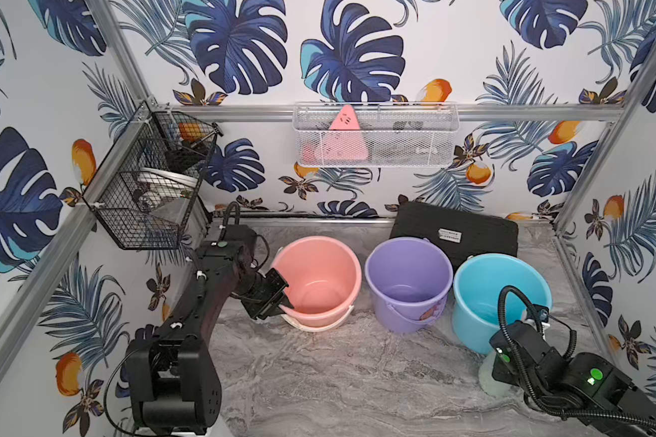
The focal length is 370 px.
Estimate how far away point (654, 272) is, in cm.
87.1
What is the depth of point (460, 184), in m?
1.157
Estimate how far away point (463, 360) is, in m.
0.942
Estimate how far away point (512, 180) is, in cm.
114.5
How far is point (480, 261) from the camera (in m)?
0.911
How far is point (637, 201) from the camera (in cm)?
92.0
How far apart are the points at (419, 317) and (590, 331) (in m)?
0.488
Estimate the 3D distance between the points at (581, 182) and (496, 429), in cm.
75.8
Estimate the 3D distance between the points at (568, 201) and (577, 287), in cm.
27.8
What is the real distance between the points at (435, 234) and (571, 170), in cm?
44.9
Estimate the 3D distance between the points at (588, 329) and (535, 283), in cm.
28.1
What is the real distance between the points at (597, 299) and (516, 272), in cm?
37.5
